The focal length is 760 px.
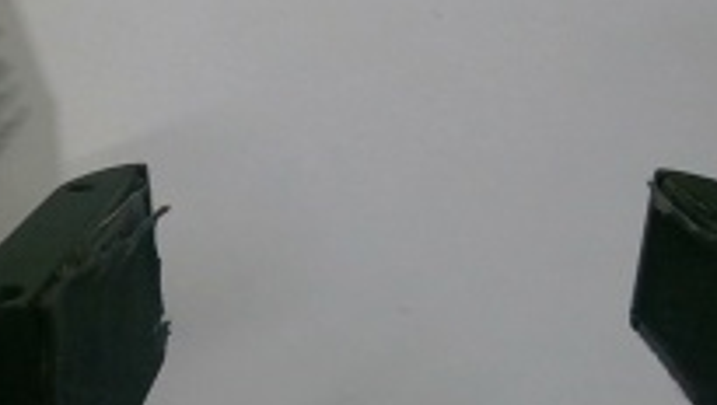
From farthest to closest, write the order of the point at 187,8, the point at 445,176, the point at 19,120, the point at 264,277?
the point at 187,8
the point at 445,176
the point at 264,277
the point at 19,120

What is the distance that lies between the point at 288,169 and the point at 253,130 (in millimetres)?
25

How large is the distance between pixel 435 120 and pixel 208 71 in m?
0.095

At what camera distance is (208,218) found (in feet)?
0.834

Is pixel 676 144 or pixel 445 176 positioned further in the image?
pixel 676 144

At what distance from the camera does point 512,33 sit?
14.13 inches

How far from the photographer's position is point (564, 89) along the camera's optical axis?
1.083 ft

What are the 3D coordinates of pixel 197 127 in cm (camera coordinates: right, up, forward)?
(-6.1, 2.8, 28.7)

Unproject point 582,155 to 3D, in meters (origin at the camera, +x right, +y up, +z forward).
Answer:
(0.087, 0.018, 0.299)

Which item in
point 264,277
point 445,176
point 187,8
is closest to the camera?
point 264,277

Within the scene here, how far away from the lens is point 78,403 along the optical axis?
7.6 cm

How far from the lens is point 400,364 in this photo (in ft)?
0.721

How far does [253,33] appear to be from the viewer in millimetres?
338

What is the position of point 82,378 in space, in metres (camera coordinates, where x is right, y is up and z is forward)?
(-0.029, -0.018, 0.078)

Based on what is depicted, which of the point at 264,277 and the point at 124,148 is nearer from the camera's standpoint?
the point at 264,277

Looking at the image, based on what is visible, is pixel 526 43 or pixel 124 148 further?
pixel 526 43

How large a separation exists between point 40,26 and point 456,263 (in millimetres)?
208

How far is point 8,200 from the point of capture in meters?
0.200

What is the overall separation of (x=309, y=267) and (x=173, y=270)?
43 mm

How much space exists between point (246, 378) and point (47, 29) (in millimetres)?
195

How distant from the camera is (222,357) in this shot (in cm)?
21.6

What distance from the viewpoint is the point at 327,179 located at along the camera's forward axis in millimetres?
274

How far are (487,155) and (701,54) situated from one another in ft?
0.462
